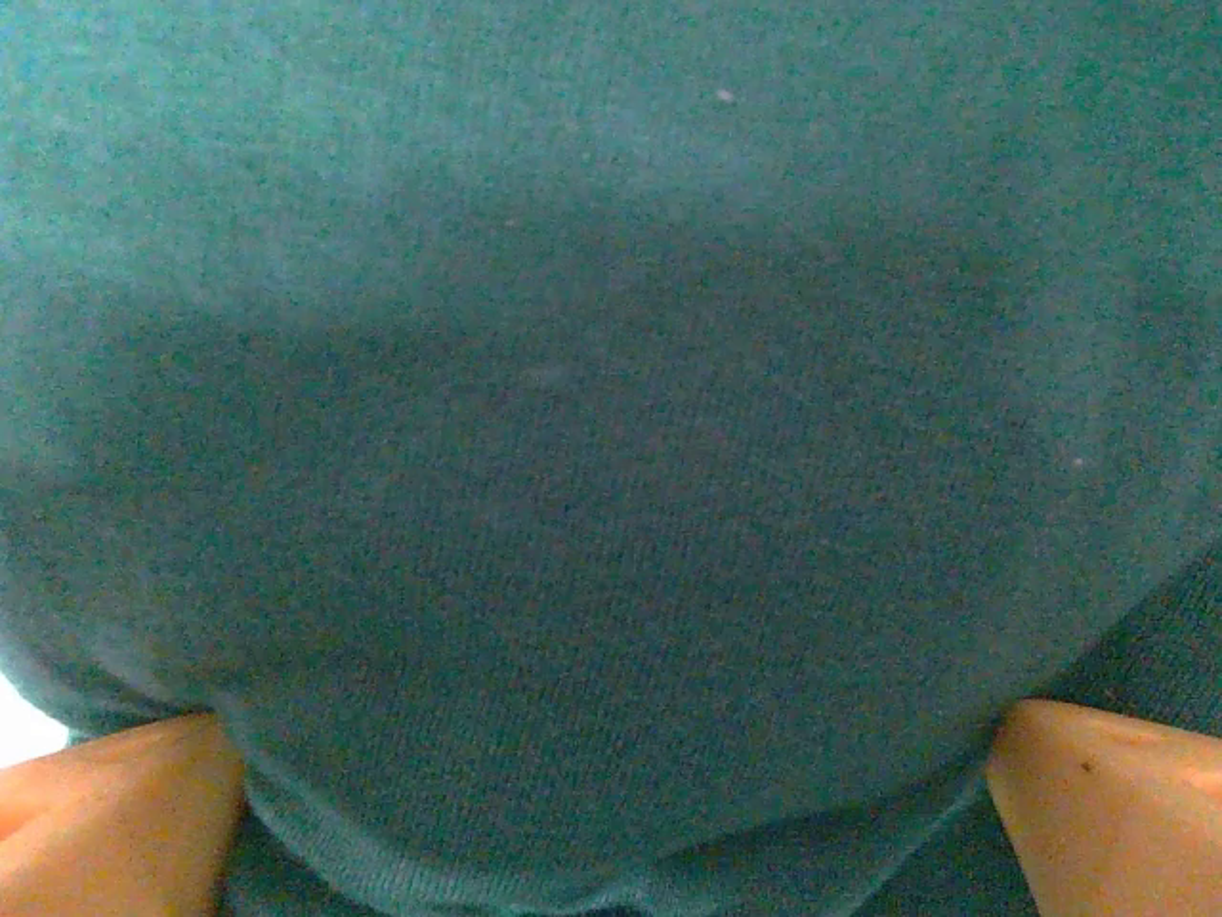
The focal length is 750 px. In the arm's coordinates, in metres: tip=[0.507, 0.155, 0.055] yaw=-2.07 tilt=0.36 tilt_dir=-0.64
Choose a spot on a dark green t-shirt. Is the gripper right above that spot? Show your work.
Dark green t-shirt: at (608, 421)
Going straight down, the gripper lands at: (626, 742)
Gap right in the picture ~ -0.001 m
Gap up in the picture ~ 0.040 m
Picture right, in the arm's axes = (cos(yaw), sin(yaw)) = (cos(-2.07), sin(-2.07)) = (-0.479, -0.878)
Picture up, in the arm's axes = (-sin(yaw), cos(yaw)) = (0.878, -0.479)
Move = gap right * picture right + gap up * picture up = -0.001 * (-0.479, -0.878) + 0.040 * (0.878, -0.479) = (0.036, -0.018) m
New position = tip + move = (0.507, 0.155) + (0.036, -0.018) = (0.543, 0.137) m
Length of the move = sqrt(0.036**2 + (-0.018)**2) = 0.040 m
Lined up (within 0.02 m)? 0.040 >= 0.02, so no
